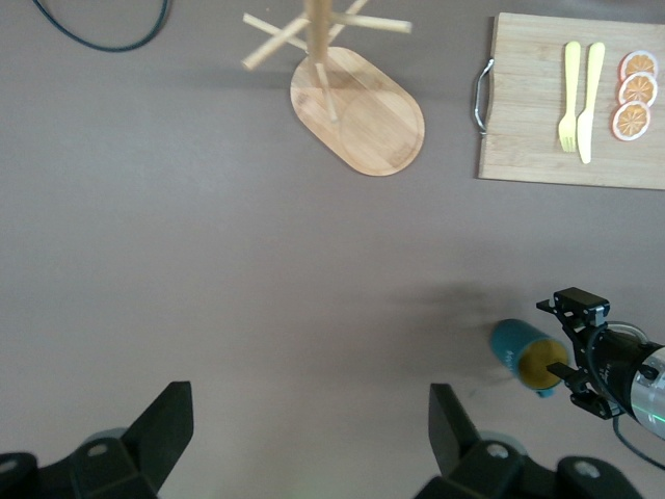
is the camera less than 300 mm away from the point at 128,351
No.
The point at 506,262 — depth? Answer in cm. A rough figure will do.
Maybe 65 cm.
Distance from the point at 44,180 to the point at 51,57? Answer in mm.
Roughly 178 mm in a straight line.
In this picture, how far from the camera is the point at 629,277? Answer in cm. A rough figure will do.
Estimated at 66 cm.
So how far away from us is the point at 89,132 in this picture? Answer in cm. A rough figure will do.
Estimated at 60 cm.
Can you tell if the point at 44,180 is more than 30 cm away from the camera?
Yes.
